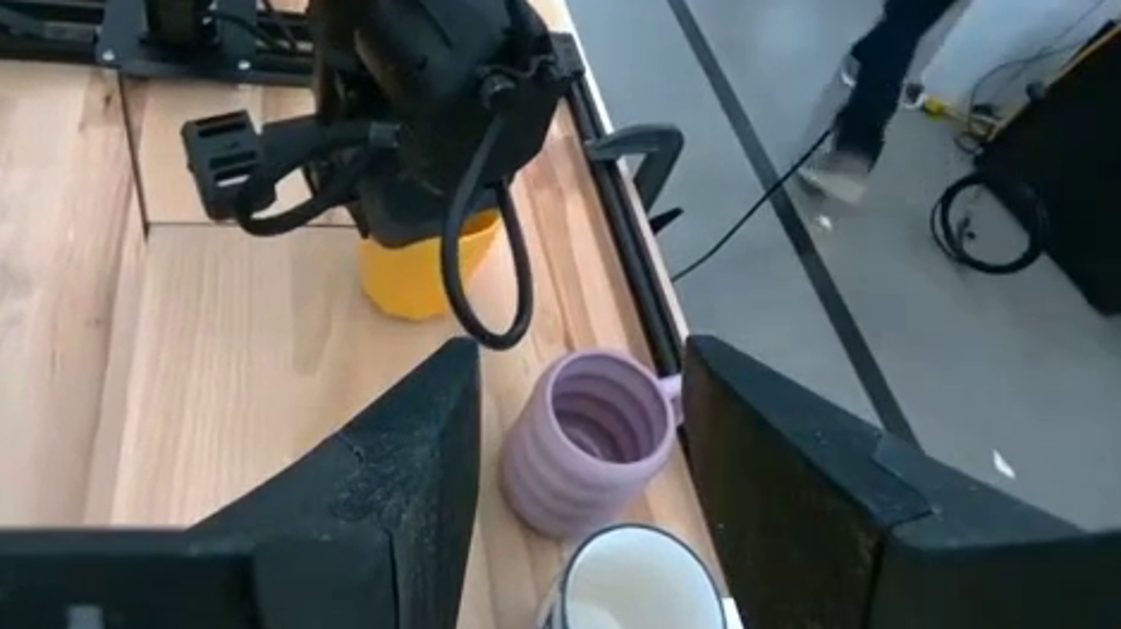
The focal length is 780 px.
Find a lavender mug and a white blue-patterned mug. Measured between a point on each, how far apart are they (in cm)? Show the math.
Lavender mug: at (567, 455), depth ≈ 43.7 cm
White blue-patterned mug: at (636, 606), depth ≈ 42.9 cm
Gap across the image ≈ 9.0 cm
Depth gap = 43.7 - 42.9 = 0.8 cm
Distance = sqrt(gap across the image^2 + depth gap^2) = sqrt(9.0^2 + 0.8^2) = 9.0 cm
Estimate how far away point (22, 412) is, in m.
0.467
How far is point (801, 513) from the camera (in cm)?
7.1
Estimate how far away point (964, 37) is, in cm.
250.7
